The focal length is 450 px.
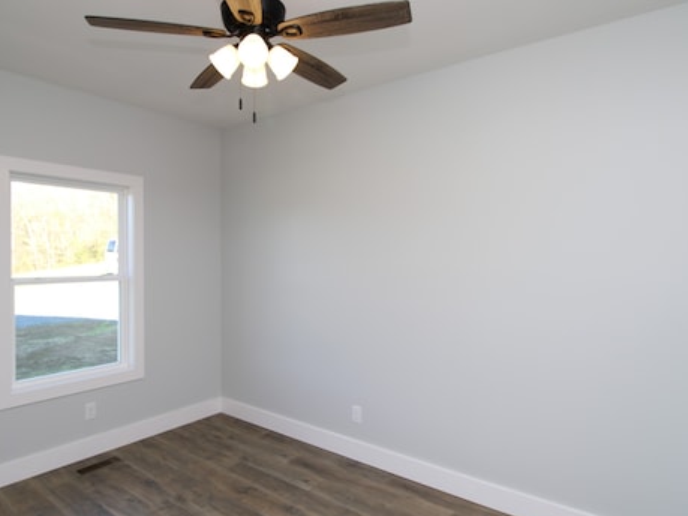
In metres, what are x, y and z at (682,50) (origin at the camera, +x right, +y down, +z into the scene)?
(1.56, -0.96, 2.28)

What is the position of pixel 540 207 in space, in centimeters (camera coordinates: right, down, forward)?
(107, -27, 261)

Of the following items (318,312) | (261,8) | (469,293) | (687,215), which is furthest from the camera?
(318,312)

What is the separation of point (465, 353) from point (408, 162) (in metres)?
1.28

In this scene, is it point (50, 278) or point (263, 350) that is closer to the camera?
point (50, 278)

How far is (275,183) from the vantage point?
3752 mm

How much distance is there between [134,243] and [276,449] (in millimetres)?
1967

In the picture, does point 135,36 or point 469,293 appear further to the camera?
point 469,293

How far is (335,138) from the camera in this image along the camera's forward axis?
339 centimetres

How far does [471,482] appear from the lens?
2.80m

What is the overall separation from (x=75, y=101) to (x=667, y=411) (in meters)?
4.00

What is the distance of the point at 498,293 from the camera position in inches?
108

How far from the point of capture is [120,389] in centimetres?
332

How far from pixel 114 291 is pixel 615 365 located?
3.37m

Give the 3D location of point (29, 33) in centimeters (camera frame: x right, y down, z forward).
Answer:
(-169, -120, 226)

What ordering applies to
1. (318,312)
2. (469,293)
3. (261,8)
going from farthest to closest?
(318,312), (469,293), (261,8)

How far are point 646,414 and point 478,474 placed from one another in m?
0.97

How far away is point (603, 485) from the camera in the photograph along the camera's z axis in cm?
244

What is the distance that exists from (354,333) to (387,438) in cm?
76

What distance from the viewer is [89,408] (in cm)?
312

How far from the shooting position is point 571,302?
2524 millimetres

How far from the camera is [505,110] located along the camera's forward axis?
272 centimetres
